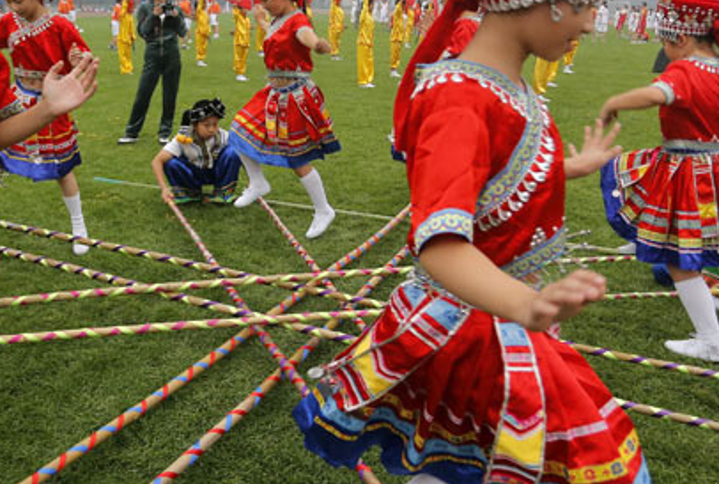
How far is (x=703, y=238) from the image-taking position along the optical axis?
4268 mm

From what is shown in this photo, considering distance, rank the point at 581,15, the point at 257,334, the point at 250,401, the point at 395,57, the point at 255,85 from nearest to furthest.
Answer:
the point at 581,15 → the point at 250,401 → the point at 257,334 → the point at 255,85 → the point at 395,57

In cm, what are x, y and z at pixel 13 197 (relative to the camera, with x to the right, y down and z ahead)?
(-345, -44, 701)

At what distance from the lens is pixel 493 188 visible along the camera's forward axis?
1.80 metres

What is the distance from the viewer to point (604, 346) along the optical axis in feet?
14.6

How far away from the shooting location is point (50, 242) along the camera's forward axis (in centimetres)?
582

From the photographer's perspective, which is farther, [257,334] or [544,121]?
[257,334]

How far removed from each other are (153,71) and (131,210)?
3388mm

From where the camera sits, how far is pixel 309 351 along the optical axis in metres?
4.11

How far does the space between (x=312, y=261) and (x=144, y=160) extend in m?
4.37

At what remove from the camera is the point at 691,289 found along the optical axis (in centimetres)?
430

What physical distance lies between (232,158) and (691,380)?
4309 mm

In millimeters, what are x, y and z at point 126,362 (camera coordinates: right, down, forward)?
(-1312, 675, 3995)

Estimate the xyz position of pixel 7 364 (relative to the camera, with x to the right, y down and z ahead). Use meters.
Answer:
(-1.96, 0.68, 3.92)

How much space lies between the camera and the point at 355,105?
1331 cm

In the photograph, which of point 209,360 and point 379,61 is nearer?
point 209,360

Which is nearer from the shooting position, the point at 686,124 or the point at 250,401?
the point at 250,401

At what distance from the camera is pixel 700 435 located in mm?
3626

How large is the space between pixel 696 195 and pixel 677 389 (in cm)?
112

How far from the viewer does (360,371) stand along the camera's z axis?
195 cm

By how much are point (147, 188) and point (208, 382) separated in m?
4.07

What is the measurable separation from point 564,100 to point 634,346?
1082 cm

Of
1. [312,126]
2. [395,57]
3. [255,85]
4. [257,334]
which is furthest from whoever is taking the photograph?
[395,57]
